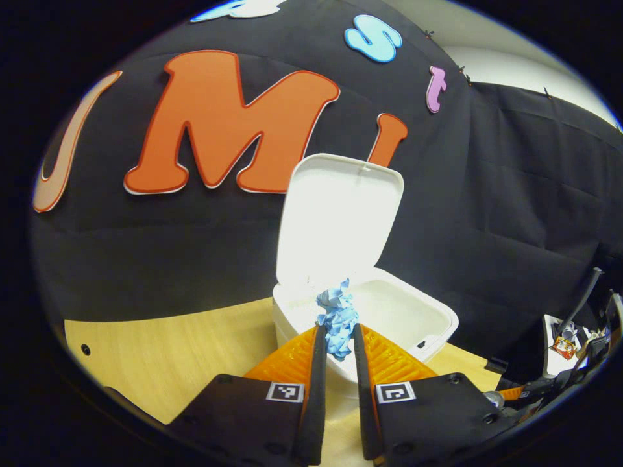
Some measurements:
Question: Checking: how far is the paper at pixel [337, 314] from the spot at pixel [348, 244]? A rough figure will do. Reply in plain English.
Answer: My estimate is 23 cm.

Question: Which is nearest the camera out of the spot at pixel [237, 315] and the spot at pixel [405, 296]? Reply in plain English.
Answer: That would be the spot at pixel [405, 296].

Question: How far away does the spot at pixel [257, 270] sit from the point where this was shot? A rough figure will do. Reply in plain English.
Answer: I'd estimate 59 cm.

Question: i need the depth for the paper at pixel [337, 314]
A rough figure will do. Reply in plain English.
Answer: Approximately 15 cm.

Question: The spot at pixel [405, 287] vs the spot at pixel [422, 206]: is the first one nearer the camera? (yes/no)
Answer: Yes

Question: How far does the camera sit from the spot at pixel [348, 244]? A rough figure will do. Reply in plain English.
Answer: That's 37 cm.

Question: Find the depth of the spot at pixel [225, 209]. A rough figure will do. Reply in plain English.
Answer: That's 46 cm.

